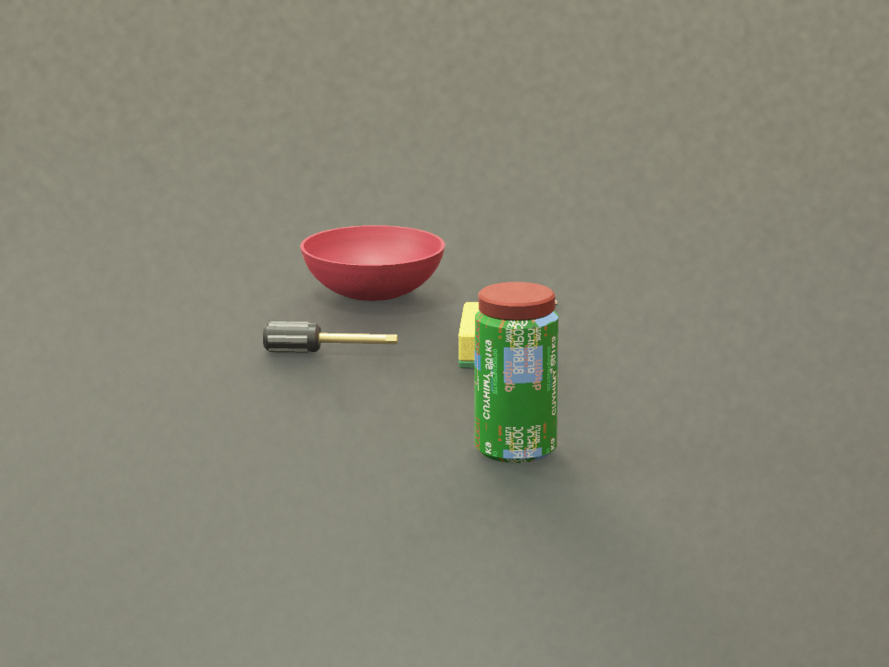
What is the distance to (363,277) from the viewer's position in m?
2.757

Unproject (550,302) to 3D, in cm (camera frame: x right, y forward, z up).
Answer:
(8.5, 234.7, 2.5)

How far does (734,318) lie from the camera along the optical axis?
274.7cm

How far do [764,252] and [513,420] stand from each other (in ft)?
2.204

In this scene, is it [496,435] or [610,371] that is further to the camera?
[610,371]

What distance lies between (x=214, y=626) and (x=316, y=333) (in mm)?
612

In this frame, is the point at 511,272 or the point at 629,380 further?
the point at 511,272

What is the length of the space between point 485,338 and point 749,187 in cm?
91.4

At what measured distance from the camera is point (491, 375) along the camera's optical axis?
235.5cm

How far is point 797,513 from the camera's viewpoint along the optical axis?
2.268 meters

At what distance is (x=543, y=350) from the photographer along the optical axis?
92.45 inches

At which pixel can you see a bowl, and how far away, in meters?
[372, 259], 2.875 meters

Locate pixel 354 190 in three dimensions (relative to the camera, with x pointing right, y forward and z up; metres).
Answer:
(-0.098, 3.190, 0.156)

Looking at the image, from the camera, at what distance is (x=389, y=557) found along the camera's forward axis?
2.185 m

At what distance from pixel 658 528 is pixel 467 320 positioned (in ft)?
1.478

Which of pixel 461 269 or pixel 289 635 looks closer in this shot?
pixel 289 635

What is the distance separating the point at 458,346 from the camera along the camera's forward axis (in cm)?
260.3

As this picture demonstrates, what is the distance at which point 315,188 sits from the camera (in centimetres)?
319.8
